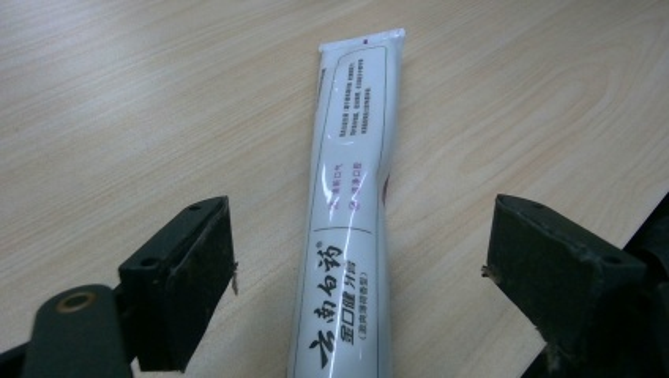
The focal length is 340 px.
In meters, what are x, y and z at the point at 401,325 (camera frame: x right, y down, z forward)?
(0.024, 0.047, 0.118)

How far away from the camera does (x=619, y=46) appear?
209 millimetres

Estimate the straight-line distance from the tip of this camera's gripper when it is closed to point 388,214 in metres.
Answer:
0.030

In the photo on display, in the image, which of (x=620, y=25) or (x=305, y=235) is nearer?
(x=305, y=235)

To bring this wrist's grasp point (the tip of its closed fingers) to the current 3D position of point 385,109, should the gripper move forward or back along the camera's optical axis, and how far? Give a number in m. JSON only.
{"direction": "forward", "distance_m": 0.026}

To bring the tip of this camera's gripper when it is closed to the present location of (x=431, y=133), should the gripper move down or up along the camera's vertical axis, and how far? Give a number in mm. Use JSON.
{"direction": "up", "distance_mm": 33}

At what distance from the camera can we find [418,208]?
5.61 inches

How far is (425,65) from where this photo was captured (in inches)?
7.52

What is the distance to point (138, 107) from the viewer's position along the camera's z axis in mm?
166

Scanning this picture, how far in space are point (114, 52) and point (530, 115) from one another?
0.739 feet

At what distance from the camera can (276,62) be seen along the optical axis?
0.188 metres

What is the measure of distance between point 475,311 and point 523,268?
0.160ft

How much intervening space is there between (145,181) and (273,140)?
0.188ft

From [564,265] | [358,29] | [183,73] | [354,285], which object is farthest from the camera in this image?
[358,29]

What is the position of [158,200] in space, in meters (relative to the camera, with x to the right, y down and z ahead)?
(-0.071, 0.005, 0.139)

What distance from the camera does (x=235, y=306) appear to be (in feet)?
0.392

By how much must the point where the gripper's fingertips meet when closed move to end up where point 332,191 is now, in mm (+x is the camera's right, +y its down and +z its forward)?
(-11, -6, 3)

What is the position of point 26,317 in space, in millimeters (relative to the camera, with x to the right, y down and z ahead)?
(-101, 43, 112)

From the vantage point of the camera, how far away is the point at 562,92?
0.184 metres

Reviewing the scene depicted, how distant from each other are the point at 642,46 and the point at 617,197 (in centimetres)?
12.9

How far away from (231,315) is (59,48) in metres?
0.182

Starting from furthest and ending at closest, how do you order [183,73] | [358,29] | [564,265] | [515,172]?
[358,29] → [183,73] → [515,172] → [564,265]

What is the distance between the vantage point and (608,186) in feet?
0.501

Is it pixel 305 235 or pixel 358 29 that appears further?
pixel 358 29

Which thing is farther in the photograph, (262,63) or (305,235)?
(262,63)

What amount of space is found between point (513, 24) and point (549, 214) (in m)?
0.189

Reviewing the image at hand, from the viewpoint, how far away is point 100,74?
0.177 m
